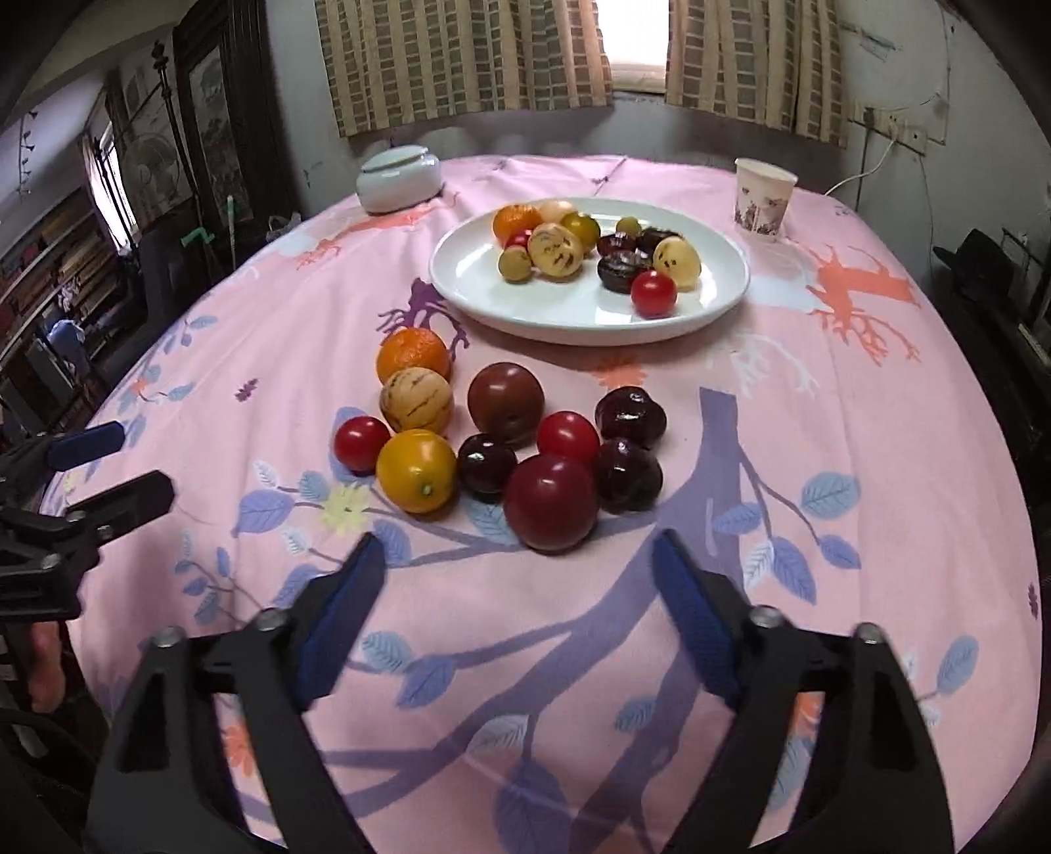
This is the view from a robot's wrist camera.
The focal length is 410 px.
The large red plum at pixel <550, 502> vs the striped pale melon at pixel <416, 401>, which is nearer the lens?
large red plum
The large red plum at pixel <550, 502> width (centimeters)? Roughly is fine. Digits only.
4
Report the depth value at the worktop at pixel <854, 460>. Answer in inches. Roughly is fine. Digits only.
7
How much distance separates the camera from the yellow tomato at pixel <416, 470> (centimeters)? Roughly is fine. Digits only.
17
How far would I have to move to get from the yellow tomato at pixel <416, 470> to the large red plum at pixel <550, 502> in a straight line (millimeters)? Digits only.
59
